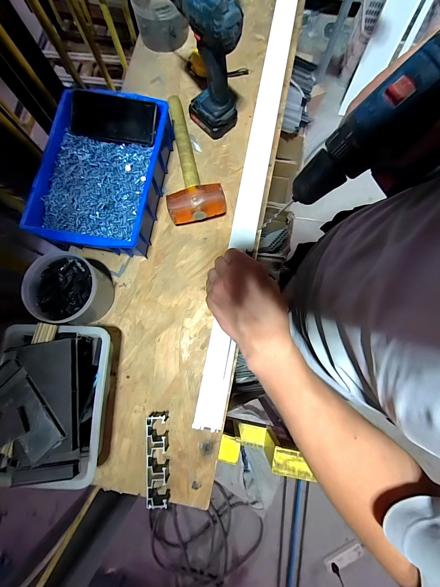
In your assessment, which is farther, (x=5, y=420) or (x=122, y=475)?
(x=122, y=475)

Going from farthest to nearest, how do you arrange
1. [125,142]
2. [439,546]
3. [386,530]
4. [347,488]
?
[125,142], [347,488], [386,530], [439,546]

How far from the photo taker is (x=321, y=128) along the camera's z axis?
1.54m

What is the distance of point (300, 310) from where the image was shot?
0.39m

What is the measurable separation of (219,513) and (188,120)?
161.2cm

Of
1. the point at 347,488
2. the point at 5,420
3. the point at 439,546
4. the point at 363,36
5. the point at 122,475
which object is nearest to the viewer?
the point at 439,546

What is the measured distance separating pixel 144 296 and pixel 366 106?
42.2 centimetres

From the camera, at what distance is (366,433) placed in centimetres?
25.2

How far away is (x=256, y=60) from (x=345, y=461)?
30.81 inches

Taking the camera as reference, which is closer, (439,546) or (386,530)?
(439,546)

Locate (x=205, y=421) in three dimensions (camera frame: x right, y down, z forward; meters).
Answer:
(-0.018, 0.164, 0.323)

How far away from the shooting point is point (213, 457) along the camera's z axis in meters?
0.44

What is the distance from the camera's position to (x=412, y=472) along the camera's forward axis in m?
0.24

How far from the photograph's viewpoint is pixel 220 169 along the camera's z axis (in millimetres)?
536

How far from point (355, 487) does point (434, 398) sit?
0.12 metres

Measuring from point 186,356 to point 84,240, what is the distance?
26.8 cm

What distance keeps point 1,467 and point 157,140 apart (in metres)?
0.57

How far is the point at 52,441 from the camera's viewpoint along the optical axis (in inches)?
13.23

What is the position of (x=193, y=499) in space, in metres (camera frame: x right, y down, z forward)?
(-0.045, 0.343, 0.421)

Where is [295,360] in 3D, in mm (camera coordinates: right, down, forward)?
(80, 71, 267)

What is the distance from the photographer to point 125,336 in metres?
0.48

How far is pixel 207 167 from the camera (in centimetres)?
54.0

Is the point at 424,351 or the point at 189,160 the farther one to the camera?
the point at 189,160
